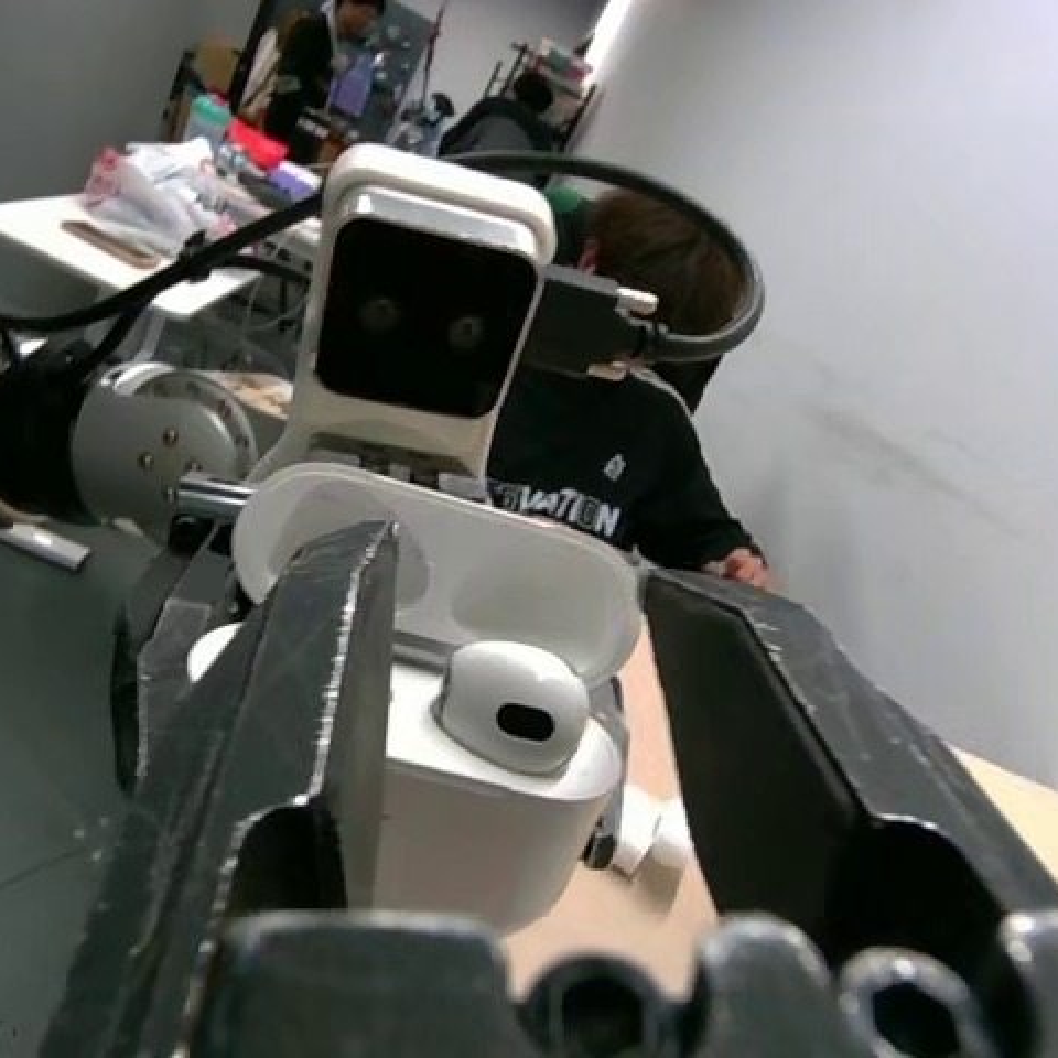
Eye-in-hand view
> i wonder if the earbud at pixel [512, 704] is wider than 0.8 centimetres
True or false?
True.
